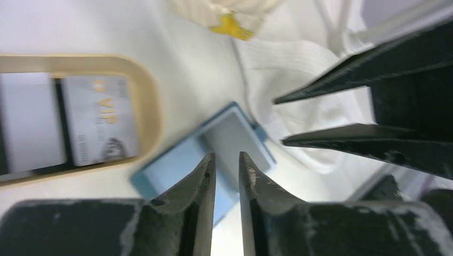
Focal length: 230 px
**If horizontal pixel positions are counted from the image's left edge, is the pale VIP card at (98, 104)'s value smaller or larger than the gripper's?**
smaller

**From the viewpoint of someone looking out from the camera, is the tan tray at (60, 65) on their right or left?**
left

